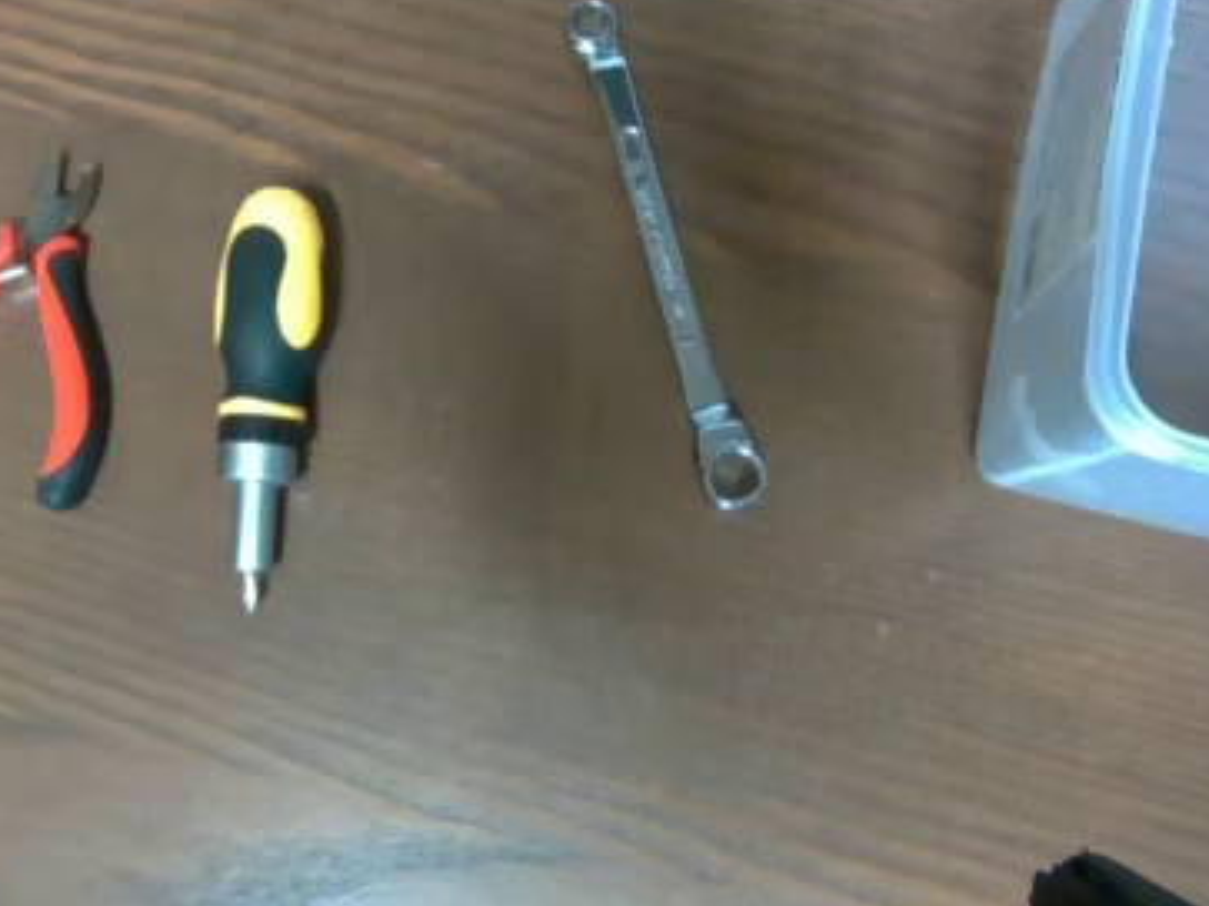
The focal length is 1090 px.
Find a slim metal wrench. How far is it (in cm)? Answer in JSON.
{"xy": [727, 461], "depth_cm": 31.6}
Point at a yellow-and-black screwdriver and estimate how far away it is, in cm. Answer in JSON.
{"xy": [271, 301], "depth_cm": 30.1}
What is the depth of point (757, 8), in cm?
34.0
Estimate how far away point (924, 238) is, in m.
0.327
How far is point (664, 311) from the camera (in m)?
0.321
